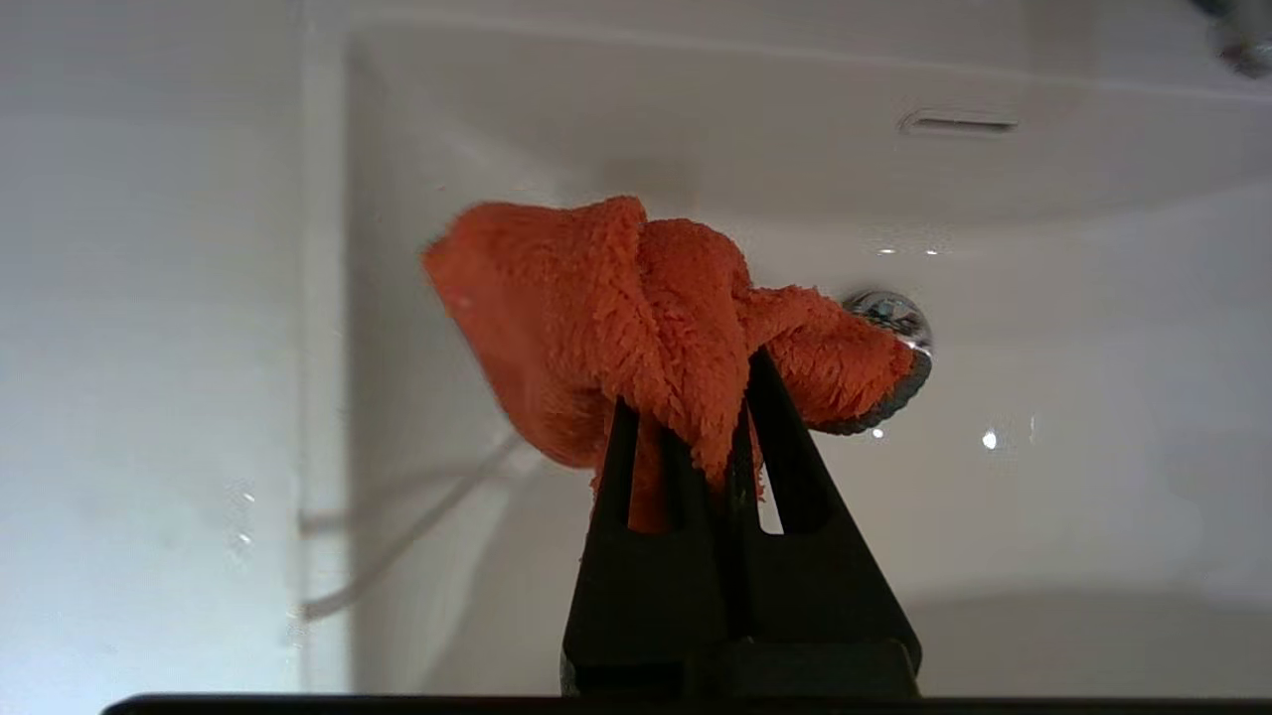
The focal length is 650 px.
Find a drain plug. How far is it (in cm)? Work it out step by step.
Location: (892, 310)
Edges: (857, 292), (931, 335)
Span in pixels = sqrt((931 - 857)**2 + (335 - 292)**2) = 86 px
Real span ~ 5.7 cm
Depth = focal length * real span / span in pixels = 650 * 5.7 / 86 = 43.1 cm
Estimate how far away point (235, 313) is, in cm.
28.6
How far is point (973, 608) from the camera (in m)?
0.399
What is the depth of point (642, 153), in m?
0.353
